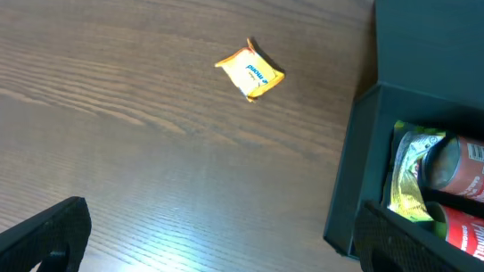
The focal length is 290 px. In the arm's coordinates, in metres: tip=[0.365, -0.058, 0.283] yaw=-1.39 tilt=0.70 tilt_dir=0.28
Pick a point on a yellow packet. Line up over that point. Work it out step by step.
Yellow packet: at (254, 76)
Spot straight below the gripper: (238, 191)
Error right in the picture ≈ 0.024 m
Error up in the picture ≈ 0.147 m
Picture right, in the arm's axes = (cos(yaw), sin(yaw)) = (cos(-1.39), sin(-1.39)) = (0.180, -0.984)
Picture up, in the arm's axes = (-sin(yaw), cos(yaw)) = (0.984, 0.180)
Move = error right · picture right + error up · picture up = 0.024 · (0.180, -0.984) + 0.147 · (0.984, 0.180) = (0.149, 0.003) m
Target = tip + move = (0.365, -0.058) + (0.149, 0.003) = (0.514, -0.055) m
Distance to move = √(0.149² + 0.003²) = 0.149 m
Lined up before the move (within 0.02 m)? 0.149 ≥ 0.02, so no
